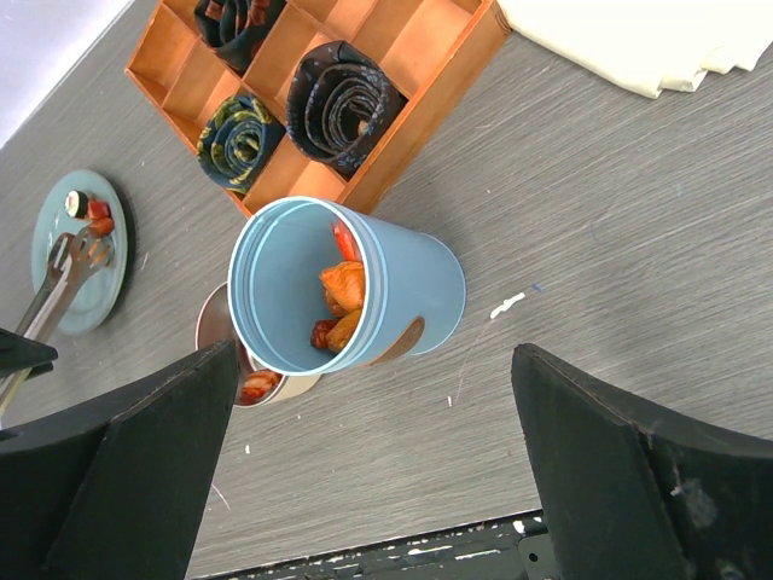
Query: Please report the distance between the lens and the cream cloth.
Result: 30.9 cm
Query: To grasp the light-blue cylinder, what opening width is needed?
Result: 8.9 cm
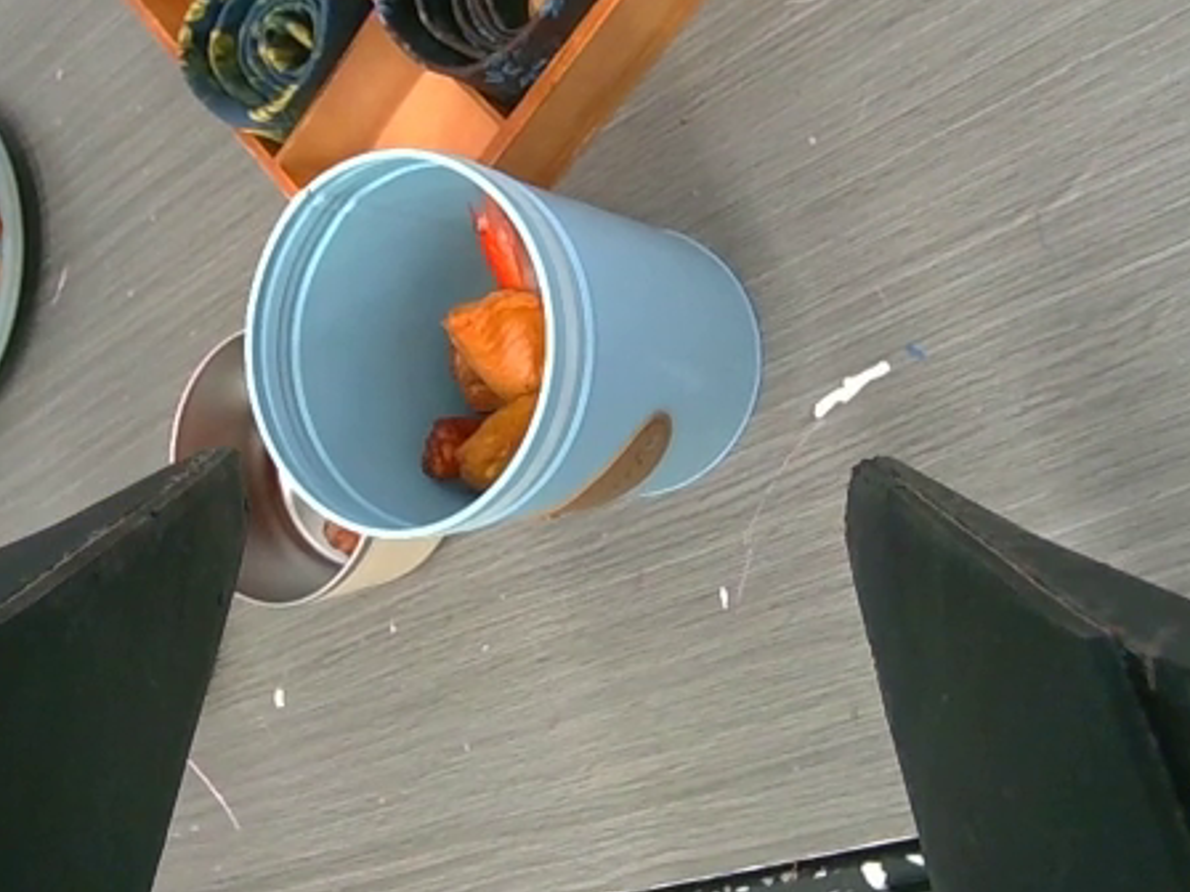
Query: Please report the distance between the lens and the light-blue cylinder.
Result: 32.7 cm
